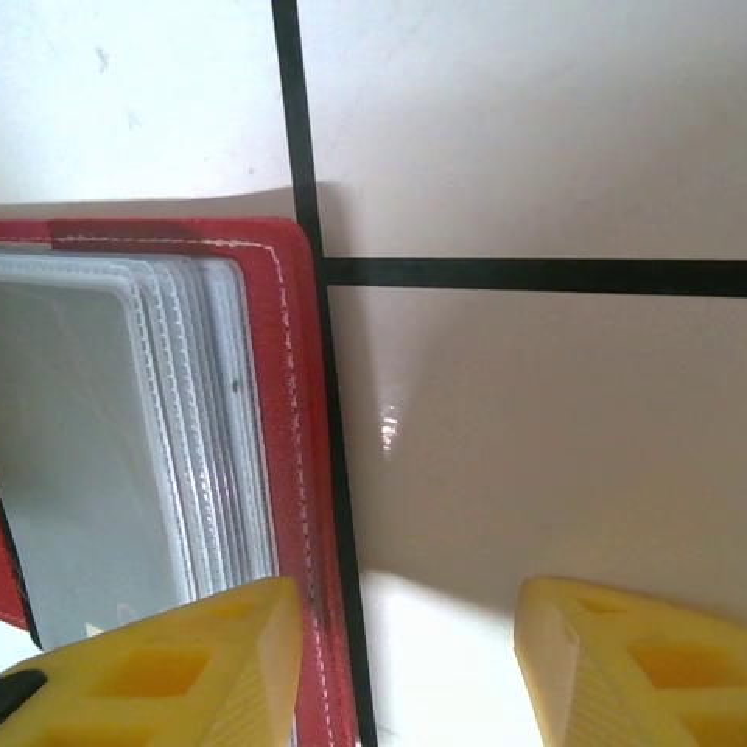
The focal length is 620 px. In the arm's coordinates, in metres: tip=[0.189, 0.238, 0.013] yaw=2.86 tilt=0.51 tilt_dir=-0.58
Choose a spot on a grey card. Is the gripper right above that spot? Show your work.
Grey card: at (59, 438)
Spot straight below the gripper: (429, 589)
Gap right in the image: about -0.068 m
Gap up in the image: about 0.019 m
Image right, in the arm's axes = (cos(yaw), sin(yaw)) = (cos(2.86), sin(2.86)) = (-0.961, 0.278)
Image up, in the arm's axes = (-sin(yaw), cos(yaw)) = (-0.278, -0.961)
Move = gap right * image right + gap up * image up = -0.068 * (-0.961, 0.278) + 0.019 * (-0.278, -0.961) = (0.060, -0.037) m
Goal = tip + move = (0.189, 0.238) + (0.060, -0.037) = (0.249, 0.201) m
Distance to move = sqrt(0.060^2 + (-0.037)^2) = 0.070 m
Lined up (within 0.02 m)? 0.070 >= 0.02, so no
